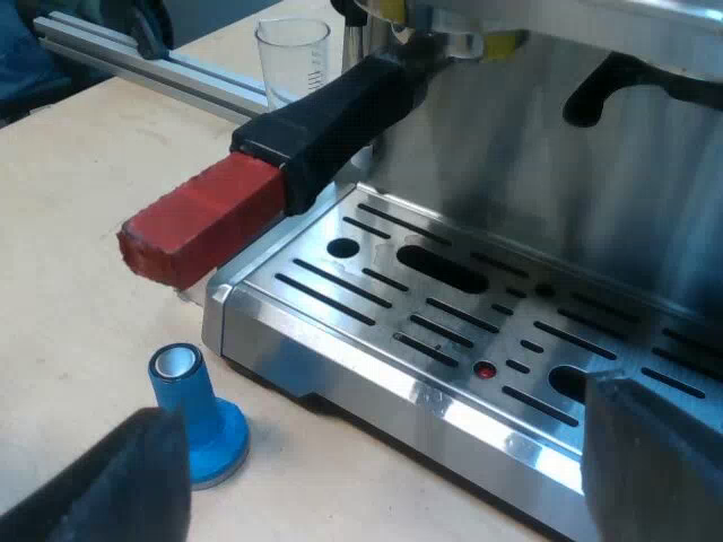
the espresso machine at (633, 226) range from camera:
0.350 m.
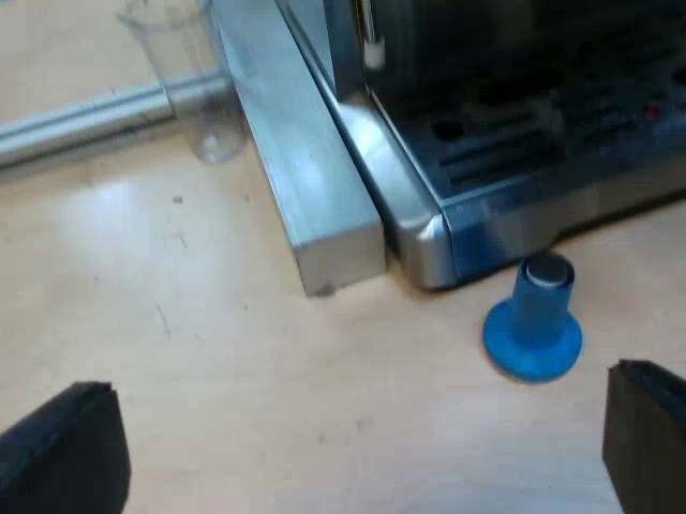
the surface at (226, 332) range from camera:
0.378 m.
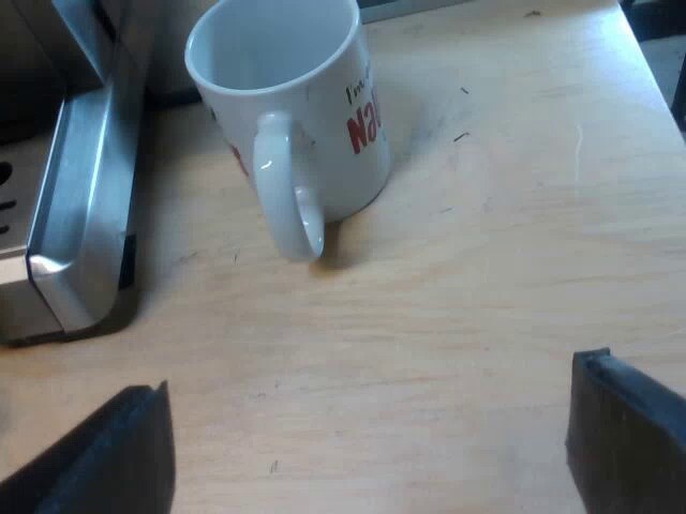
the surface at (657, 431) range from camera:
0.082 m.
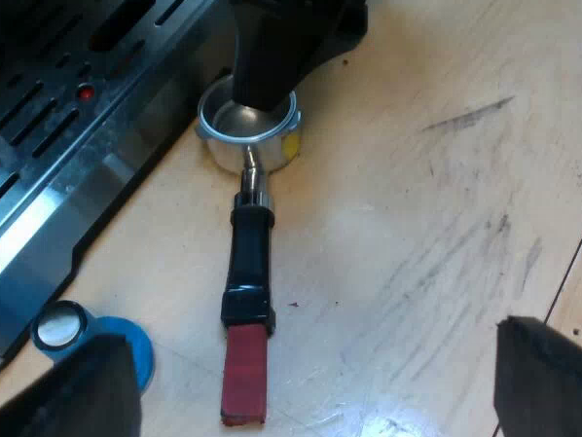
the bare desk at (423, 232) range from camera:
0.353 m.
